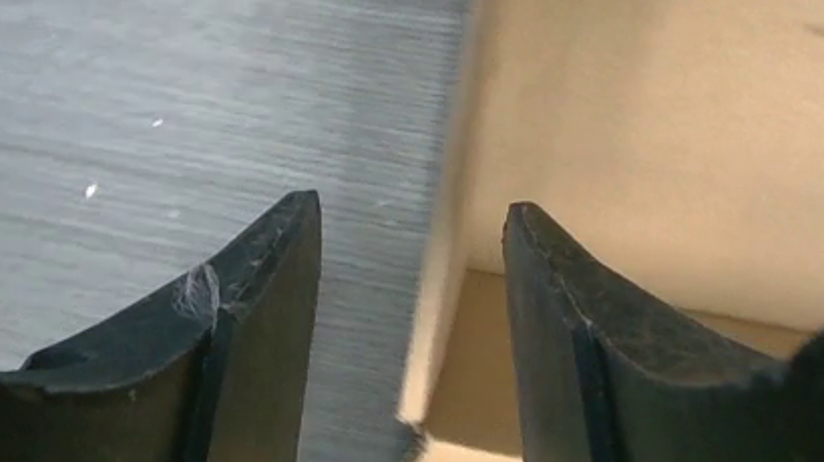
Q1. Tell me the sideways offset of the box near [760, 61] relative to the end effector.
A1. Right: 8.7 cm

Q2. From the tips of the fingers, how far forward along the approach axis is the box near [760, 61]?
A2. Approximately 5.1 cm

